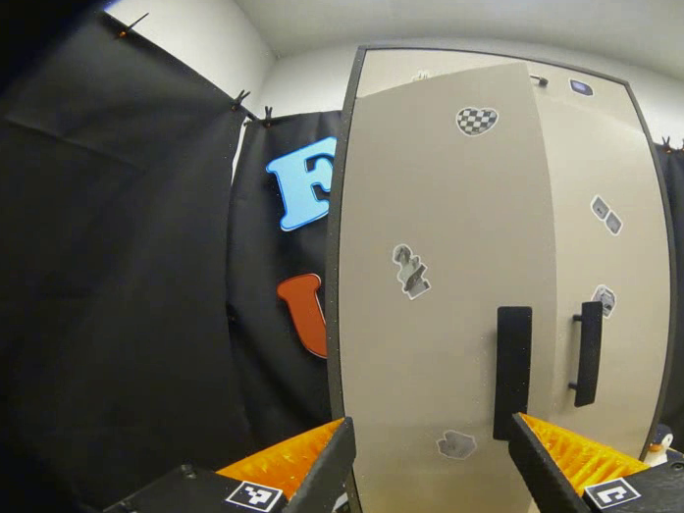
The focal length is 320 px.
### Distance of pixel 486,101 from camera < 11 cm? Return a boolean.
False

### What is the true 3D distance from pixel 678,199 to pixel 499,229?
Looks like 1282 mm.

